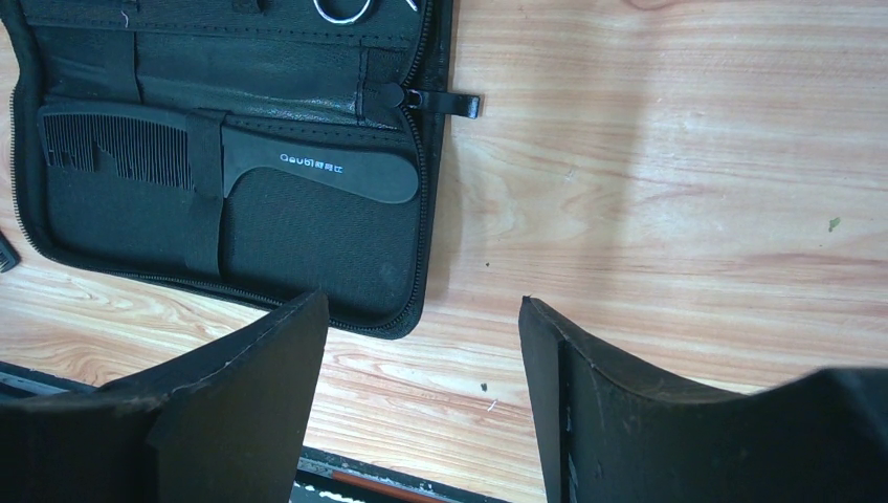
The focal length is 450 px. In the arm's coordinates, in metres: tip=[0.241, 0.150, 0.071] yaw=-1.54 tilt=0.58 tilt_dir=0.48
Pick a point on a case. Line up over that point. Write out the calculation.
Case: at (293, 241)
Where the gripper would land: (463, 243)
Offset right in the image ≈ -0.077 m
Offset up in the image ≈ 0.000 m
Image right, in the arm's axes = (cos(yaw), sin(yaw)) = (cos(-1.54), sin(-1.54)) = (0.031, -1.000)
Image up, in the arm's axes = (-sin(yaw), cos(yaw)) = (1.000, 0.031)
Move = offset right × image right + offset up × image up = -0.077 × (0.031, -1.000) + 0.000 × (1.000, 0.031) = (-0.002, 0.077) m
Goal = tip + move = (0.241, 0.150) + (-0.002, 0.077) = (0.239, 0.227) m
Length of the move = √((-0.002)² + 0.077²) = 0.077 m
Already lined up (within 0.02 m)? 0.077 ≥ 0.02, so no
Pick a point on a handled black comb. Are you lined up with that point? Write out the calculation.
Handled black comb: at (314, 168)
Where the gripper would land: (463, 243)
Offset right in the image ≈ -0.062 m
Offset up in the image ≈ 0.034 m
Image right, in the arm's axes = (cos(yaw), sin(yaw)) = (cos(-1.54), sin(-1.54)) = (0.031, -1.000)
Image up, in the arm's axes = (-sin(yaw), cos(yaw)) = (1.000, 0.031)
Move = offset right × image right + offset up × image up = -0.062 × (0.031, -1.000) + 0.034 × (1.000, 0.031) = (0.032, 0.063) m
Goal = tip + move = (0.241, 0.150) + (0.032, 0.063) = (0.273, 0.213) m
Length of the move = √(0.032² + 0.063²) = 0.071 m
Lined up (within 0.02 m)? 0.071 ≥ 0.02, so no
